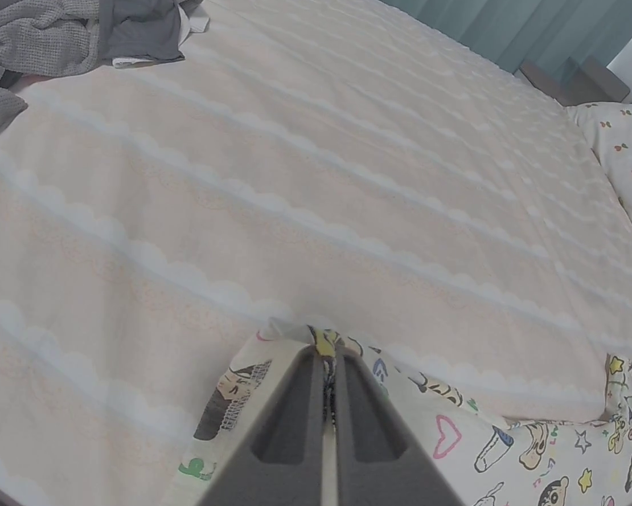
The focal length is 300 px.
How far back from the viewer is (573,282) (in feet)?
0.983

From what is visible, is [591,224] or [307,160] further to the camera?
[591,224]

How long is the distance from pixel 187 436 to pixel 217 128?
0.223m

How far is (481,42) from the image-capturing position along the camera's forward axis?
2.980 ft

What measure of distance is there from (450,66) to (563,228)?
1.367 feet

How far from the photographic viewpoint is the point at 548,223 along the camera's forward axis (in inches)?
13.42

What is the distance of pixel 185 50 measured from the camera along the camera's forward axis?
26.9 centimetres

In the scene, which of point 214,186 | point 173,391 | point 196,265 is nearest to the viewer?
point 173,391

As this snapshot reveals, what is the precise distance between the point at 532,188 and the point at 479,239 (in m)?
0.207

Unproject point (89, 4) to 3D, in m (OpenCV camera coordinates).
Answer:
(-0.221, -0.219, 0.173)

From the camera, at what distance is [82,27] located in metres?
0.186

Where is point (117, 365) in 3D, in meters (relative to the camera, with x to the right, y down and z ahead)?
(-0.103, 0.063, 0.138)

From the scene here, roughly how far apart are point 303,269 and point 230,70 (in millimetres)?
235

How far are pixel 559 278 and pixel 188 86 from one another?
464mm

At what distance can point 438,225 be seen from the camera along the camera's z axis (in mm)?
262

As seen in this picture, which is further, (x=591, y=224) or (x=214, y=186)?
(x=591, y=224)

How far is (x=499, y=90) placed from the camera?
1.865ft

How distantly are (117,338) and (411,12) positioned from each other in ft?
4.264

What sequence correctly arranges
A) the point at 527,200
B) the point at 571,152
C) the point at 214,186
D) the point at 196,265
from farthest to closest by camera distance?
the point at 571,152 → the point at 527,200 → the point at 214,186 → the point at 196,265

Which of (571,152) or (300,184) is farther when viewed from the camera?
(571,152)

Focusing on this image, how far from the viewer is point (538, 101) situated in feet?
2.220

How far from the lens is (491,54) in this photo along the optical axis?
37.01 inches

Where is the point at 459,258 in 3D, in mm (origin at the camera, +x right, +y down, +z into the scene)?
(129, 9, 251)
